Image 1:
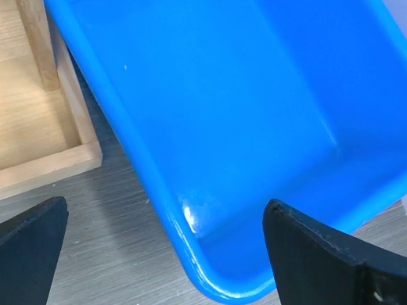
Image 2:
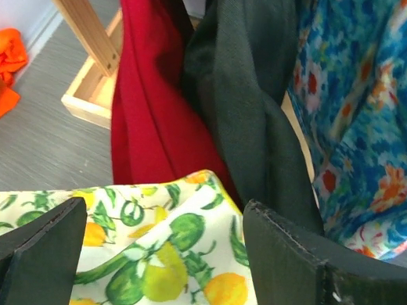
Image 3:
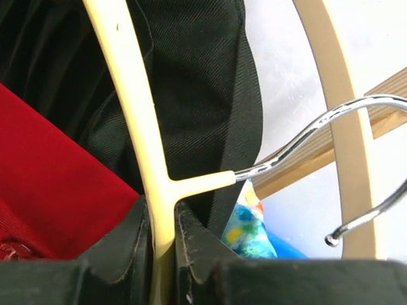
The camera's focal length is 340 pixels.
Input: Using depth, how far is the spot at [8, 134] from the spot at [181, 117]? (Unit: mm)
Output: 78 mm
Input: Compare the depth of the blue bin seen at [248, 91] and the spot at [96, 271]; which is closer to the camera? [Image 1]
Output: the spot at [96, 271]
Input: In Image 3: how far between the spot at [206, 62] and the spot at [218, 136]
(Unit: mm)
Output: 31 mm
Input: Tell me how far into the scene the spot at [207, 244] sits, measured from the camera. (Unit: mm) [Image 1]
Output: 363 mm
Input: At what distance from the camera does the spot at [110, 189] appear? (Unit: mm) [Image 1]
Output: 360 mm
